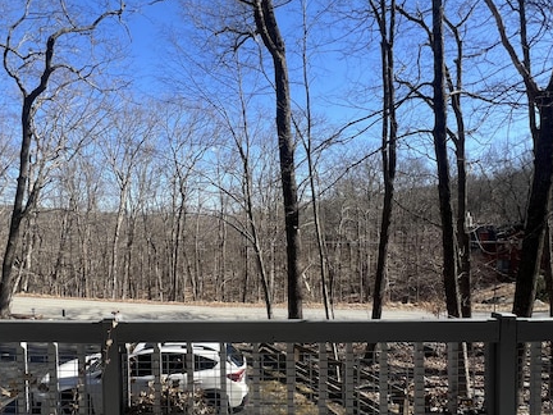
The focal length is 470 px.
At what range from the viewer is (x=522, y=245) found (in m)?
5.26

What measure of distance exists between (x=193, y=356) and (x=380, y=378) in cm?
102

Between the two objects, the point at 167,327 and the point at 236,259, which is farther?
the point at 236,259

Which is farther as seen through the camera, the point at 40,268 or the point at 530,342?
the point at 40,268

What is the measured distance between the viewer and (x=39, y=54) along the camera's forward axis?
34.9 ft

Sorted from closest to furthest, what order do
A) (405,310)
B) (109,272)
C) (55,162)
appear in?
(55,162) < (405,310) < (109,272)

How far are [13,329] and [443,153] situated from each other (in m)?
6.03

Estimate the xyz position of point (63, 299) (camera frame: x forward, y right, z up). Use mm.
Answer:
(18890, -8831, -3789)

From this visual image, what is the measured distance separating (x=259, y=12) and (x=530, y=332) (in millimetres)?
6872

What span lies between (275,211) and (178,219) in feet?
24.4

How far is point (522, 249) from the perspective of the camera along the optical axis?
5.27m

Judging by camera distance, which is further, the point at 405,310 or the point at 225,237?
the point at 225,237

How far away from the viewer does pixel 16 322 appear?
95.3 inches

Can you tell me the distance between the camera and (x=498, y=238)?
919 cm

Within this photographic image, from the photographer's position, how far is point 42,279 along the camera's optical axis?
3020 cm

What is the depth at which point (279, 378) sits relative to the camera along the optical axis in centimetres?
276

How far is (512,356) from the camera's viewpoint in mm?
2497

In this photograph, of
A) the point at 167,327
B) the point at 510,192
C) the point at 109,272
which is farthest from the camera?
the point at 109,272

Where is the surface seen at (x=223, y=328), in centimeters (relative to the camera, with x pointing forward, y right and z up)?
(244, -28, -64)

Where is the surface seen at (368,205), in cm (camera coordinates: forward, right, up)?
(2695, 506, 6)

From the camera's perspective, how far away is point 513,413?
2.49m

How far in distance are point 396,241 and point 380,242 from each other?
60.3 ft

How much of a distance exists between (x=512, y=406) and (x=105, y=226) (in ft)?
101
